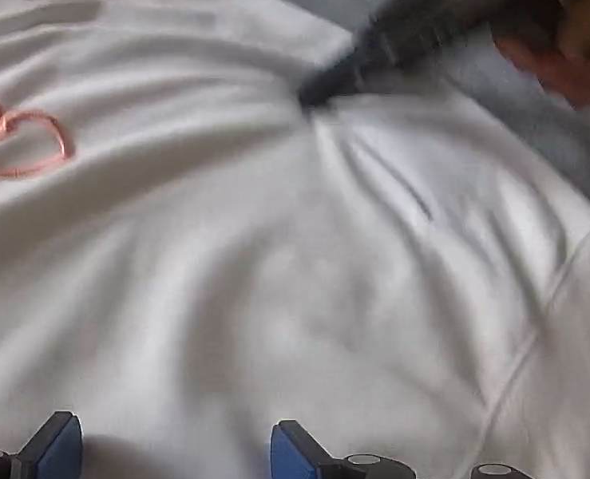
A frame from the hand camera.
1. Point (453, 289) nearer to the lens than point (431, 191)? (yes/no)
yes
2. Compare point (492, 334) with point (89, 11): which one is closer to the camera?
point (492, 334)
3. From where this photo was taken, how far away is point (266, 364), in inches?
7.4 inches
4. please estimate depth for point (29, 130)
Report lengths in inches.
9.4 inches
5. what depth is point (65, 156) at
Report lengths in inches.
9.2 inches
